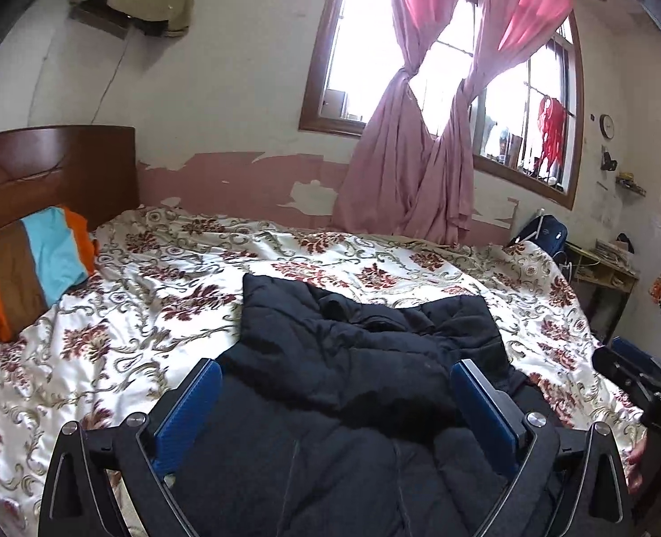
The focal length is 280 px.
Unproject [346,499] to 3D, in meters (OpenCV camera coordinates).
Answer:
(0.014, 0.207, 0.184)

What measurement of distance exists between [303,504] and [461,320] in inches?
17.12

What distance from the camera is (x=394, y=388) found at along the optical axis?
1.017 feet

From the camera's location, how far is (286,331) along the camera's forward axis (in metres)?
0.350

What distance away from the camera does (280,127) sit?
1.150m

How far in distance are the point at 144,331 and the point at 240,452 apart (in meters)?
0.406

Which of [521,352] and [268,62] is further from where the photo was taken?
[268,62]

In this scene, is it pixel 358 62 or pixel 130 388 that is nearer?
pixel 130 388

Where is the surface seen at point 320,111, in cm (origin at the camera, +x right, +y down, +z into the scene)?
(-5.0, -73.2, 114.2)

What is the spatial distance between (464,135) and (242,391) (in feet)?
4.574

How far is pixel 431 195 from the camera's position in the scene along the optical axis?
120.7 centimetres

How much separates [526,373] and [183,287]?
79.2 cm

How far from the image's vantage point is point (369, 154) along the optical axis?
3.845ft

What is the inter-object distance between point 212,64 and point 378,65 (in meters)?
0.814

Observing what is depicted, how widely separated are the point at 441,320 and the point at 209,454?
48.3 cm

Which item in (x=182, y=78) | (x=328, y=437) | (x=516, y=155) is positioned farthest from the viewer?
(x=516, y=155)

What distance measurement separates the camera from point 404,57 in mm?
1038

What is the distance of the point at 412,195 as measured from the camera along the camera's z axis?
1218mm

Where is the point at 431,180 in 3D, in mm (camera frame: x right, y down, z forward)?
(467, -418, 1190)

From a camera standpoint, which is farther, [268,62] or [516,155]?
[516,155]

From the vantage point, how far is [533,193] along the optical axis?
4.137 ft

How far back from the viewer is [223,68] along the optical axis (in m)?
1.007

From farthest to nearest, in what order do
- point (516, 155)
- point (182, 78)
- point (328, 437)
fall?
point (516, 155) > point (182, 78) > point (328, 437)
